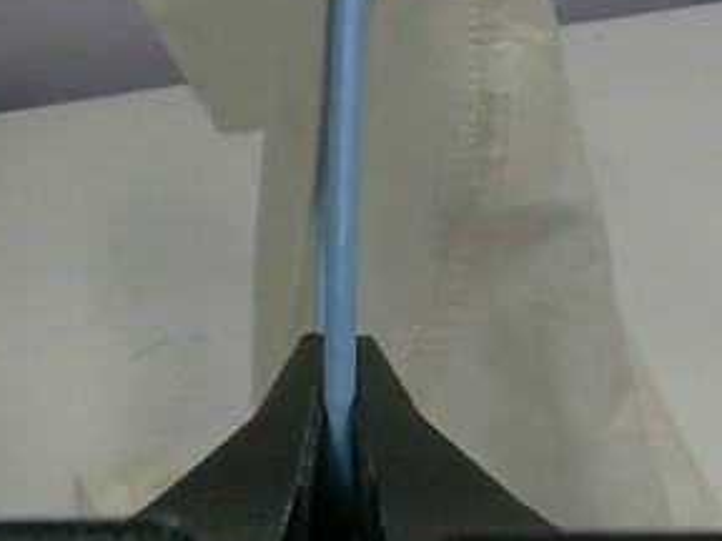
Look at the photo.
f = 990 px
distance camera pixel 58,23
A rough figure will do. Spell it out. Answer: seventy-two centimetres
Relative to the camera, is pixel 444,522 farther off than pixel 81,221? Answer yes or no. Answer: no
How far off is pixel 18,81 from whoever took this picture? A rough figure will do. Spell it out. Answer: seventy-four centimetres
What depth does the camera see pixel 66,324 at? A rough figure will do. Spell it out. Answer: fifty-five centimetres
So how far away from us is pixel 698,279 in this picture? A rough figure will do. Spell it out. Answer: fifty-eight centimetres
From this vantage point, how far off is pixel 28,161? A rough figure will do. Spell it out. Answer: sixty-six centimetres
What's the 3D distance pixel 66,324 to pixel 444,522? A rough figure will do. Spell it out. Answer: fifty centimetres
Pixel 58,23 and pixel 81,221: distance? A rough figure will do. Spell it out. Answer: nineteen centimetres
